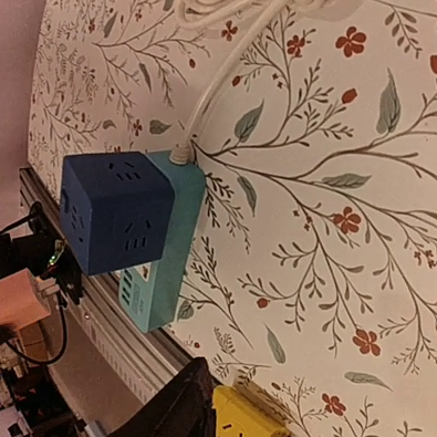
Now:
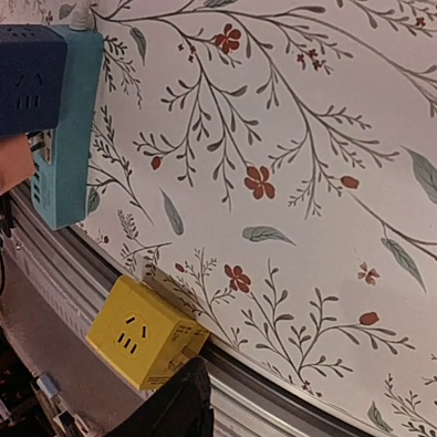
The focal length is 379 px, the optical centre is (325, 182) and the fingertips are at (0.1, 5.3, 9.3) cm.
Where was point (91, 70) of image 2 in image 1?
[193, 203]
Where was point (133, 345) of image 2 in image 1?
out of view
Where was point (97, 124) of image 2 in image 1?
[197, 250]
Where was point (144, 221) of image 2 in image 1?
[243, 344]
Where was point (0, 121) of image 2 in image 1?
[109, 260]
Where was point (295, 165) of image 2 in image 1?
[402, 336]
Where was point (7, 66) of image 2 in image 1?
[118, 216]
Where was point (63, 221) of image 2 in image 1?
[155, 325]
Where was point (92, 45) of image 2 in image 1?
[194, 180]
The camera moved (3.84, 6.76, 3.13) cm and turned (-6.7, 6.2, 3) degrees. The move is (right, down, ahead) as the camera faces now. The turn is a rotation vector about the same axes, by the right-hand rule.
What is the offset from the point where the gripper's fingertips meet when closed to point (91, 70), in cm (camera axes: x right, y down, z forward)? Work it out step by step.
Same point in image 1: (193, 203)
Lens distortion: too large to triangulate
Estimated depth: about 21.4 cm
Right of the camera: about -15.8 cm
Down from the camera: about -7.6 cm
Offset = (right, down, depth) - fingertips = (-15.8, -7.6, 21.4) - (0.1, 5.3, 9.3) = (-15.9, -12.9, 12.1) cm
Would the fingertips close on that exact spot? no
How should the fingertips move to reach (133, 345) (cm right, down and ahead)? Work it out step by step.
Same point in image 1: out of view, so can't triangulate
Estimated depth: about 20.9 cm
Right of the camera: about -12.6 cm
Down from the camera: about 10.6 cm
Offset = (right, down, depth) - fingertips = (-12.6, 10.6, 20.9) - (0.1, 5.3, 9.3) = (-12.7, 5.3, 11.6) cm
Would the fingertips close on that exact spot? no
